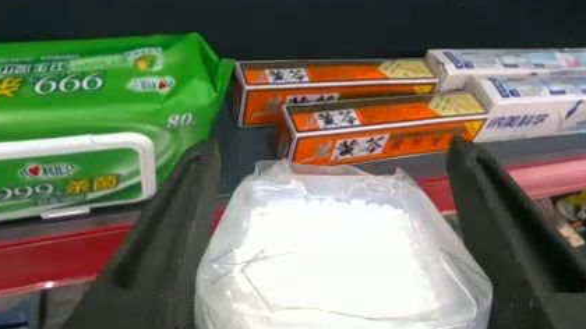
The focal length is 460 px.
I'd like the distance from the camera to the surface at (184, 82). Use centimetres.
Around 27.1 centimetres
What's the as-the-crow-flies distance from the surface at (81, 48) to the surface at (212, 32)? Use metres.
Around 0.240 metres
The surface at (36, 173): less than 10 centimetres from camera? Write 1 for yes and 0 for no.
0
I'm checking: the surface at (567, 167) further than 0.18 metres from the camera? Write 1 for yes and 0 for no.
1
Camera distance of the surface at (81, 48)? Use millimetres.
Around 280 millimetres
